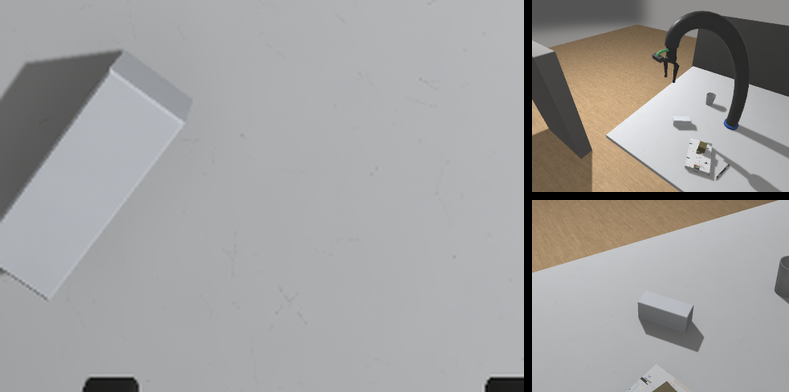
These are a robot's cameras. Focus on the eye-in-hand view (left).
The spot at pixel (x=288, y=142) appears at a camera distance of 46.7 centimetres.
The photo places the block at (x=86, y=176) at a depth of 42.3 centimetres.
Measured point to point, the spot at pixel (x=303, y=218) and the block at (x=86, y=176) are 12.0 centimetres apart.
The spot at pixel (x=393, y=371) appears at a camera distance of 51.1 centimetres.
The spot at pixel (x=183, y=322) sits 50.2 centimetres from the camera.
The spot at pixel (x=220, y=110) appears at a camera distance of 46.2 centimetres.
The scene depth at the spot at pixel (x=157, y=3) is 44.4 centimetres.
